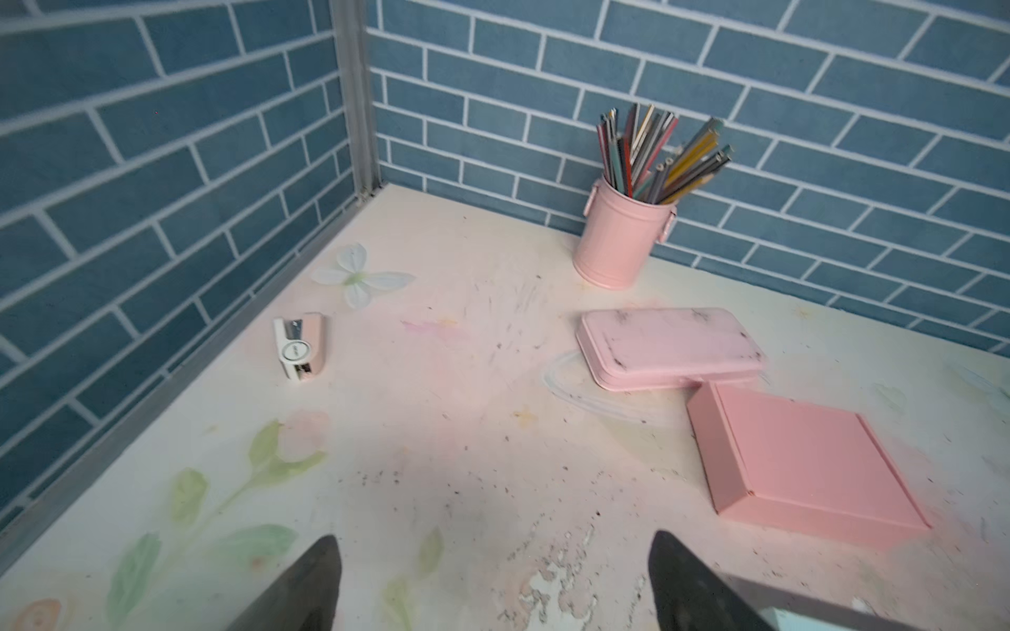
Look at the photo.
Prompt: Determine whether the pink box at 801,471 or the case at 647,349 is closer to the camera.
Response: Closer: the pink box

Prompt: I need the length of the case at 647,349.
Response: Around 203 millimetres, longest side.

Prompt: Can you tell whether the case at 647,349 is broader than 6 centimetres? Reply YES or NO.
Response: YES

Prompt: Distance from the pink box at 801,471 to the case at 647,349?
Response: My estimate is 153 millimetres.

